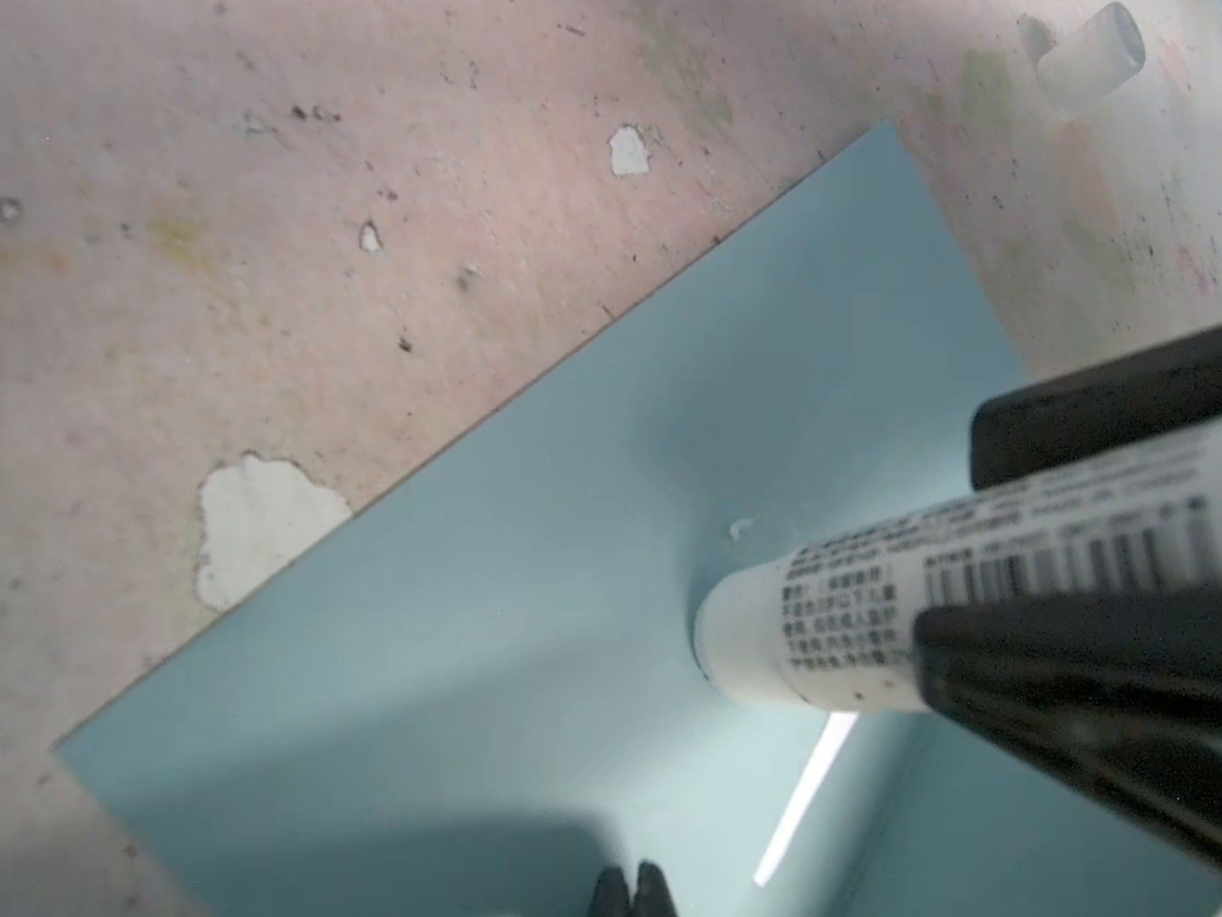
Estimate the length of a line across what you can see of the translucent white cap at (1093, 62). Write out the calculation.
True span ≈ 2.6 cm
Opposite edges: (1071, 31), (1114, 91)
Span in pixels = √((1114 − 1071)² + (91 − 31)²) = 74 px
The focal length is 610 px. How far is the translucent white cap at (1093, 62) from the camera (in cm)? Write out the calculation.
Depth = focal length × true span ÷ span in pixels = 610 × 2.6 ÷ 74 = 21.4 cm
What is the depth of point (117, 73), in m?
0.087
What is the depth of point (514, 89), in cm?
11.8
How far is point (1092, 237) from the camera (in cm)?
23.5
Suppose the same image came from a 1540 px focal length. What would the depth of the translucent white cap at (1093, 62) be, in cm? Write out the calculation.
Depth = focal length × true span ÷ span in pixels = 1540 × 2.6 ÷ 74 = 54.1 cm
